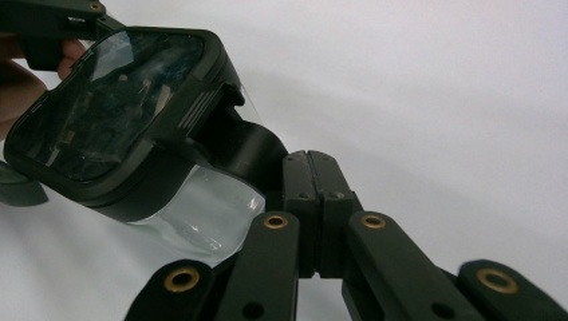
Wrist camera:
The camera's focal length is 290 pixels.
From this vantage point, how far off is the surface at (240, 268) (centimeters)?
5.5

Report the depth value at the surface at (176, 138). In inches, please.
3.6

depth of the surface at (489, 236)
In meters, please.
0.126

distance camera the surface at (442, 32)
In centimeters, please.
19.6

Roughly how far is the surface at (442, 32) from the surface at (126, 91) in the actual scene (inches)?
7.8

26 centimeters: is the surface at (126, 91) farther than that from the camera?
no

